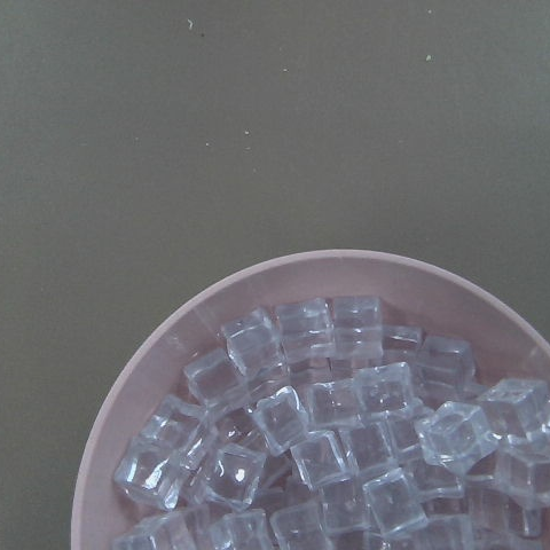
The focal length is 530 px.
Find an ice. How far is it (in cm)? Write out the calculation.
Position in the image: (456, 435)
Opposite edges: (423, 458), (486, 419)
Span in the image = sqrt((486 - 423)**2 + (458 - 419)**2) = 74 px
Physical span ~ 3.1 cm
Distance from the camera = focal length * physical span / span in the image = 530 * 3.1 / 74 = 22.2 cm
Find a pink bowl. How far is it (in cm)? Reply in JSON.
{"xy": [423, 295], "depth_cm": 22.6}
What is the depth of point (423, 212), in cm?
31.6
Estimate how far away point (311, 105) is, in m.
0.330
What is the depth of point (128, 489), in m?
0.215
